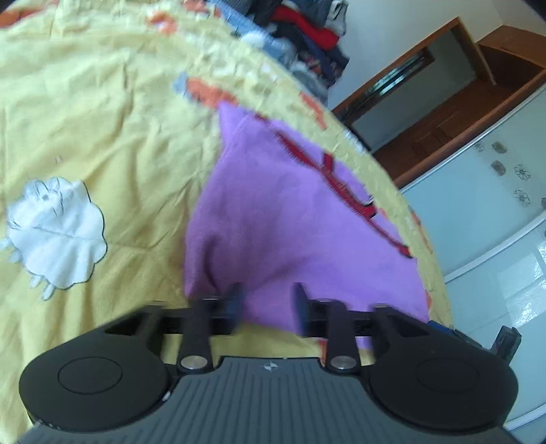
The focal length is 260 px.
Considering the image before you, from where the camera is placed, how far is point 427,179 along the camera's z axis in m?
1.432

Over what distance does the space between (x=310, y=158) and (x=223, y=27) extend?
475 mm

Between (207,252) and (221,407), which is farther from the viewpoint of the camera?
(207,252)

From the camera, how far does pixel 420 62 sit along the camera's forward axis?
2.009 meters

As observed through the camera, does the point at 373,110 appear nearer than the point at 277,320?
No

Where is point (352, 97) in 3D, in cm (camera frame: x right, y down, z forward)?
(82.7, -131.0, 219.3)

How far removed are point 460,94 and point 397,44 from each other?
3.390 ft

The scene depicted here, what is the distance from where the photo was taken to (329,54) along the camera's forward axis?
1642 millimetres

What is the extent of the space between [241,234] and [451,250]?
127.8cm

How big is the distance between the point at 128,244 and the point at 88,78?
16.3cm

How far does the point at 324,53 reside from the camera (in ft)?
5.296

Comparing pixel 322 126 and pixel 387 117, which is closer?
pixel 322 126

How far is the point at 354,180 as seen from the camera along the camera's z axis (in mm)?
433

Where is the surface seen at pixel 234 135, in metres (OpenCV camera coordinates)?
(-0.036, -0.099, 0.254)

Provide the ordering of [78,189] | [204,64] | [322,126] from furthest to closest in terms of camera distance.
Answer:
[322,126]
[204,64]
[78,189]

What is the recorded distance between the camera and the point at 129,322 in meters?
0.076

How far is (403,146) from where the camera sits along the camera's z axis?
240.4 centimetres

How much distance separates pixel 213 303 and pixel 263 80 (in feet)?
1.485

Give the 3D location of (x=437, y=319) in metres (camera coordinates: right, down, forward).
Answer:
(0.420, 0.225, 0.507)

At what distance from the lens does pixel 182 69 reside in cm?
25.4

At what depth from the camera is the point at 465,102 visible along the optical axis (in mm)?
1844

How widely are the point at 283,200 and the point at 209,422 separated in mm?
215

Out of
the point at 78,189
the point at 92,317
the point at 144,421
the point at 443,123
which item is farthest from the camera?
the point at 443,123
